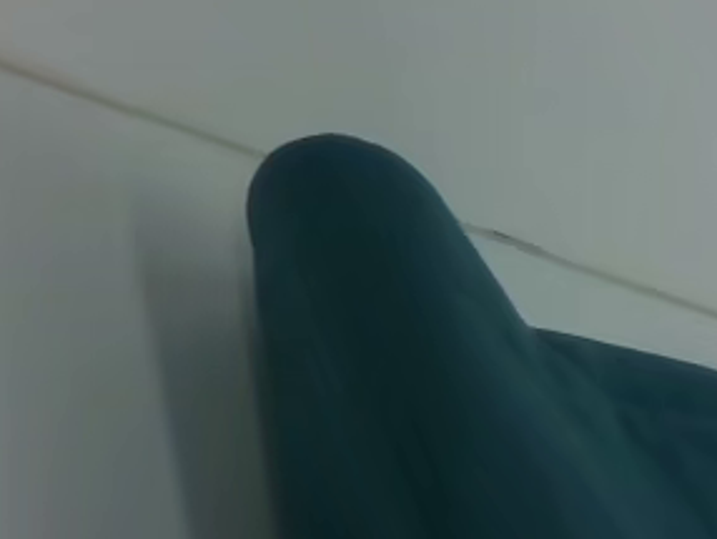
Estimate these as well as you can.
**Question:** How distant is the spot at pixel x=399, y=319 from the spot at pixel x=204, y=214? Report lengths in cm. Digits only.
**Answer:** 6.6

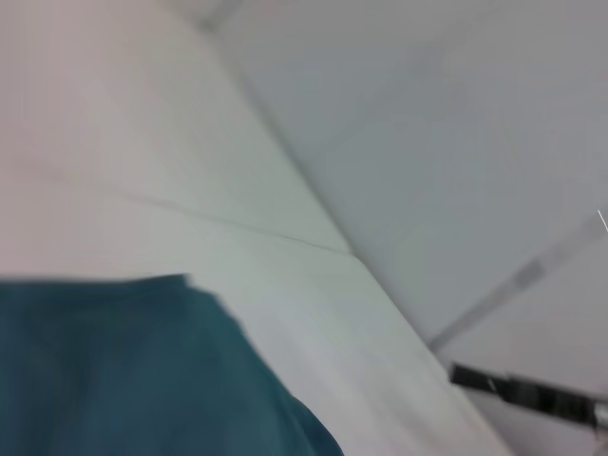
**Question:** How distant is the spot at pixel x=156, y=227 from the spot at pixel x=515, y=348? Report lengths in cm. Digits only.
**Answer:** 56.8

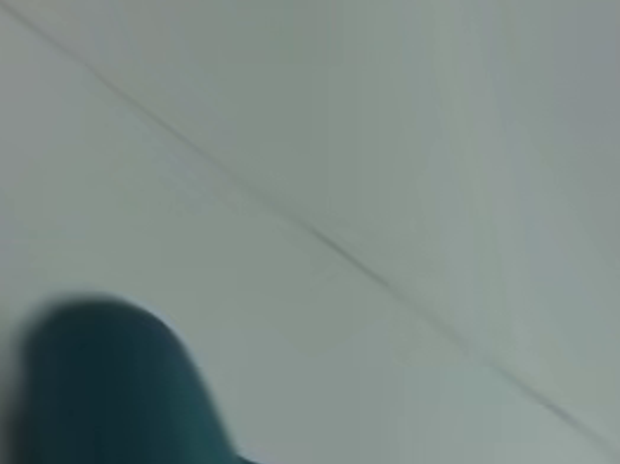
**Question:** How distant is the spot at pixel x=249, y=183 from the spot at pixel x=533, y=420? Report lengths in cm. Digits only.
**Answer:** 16.5

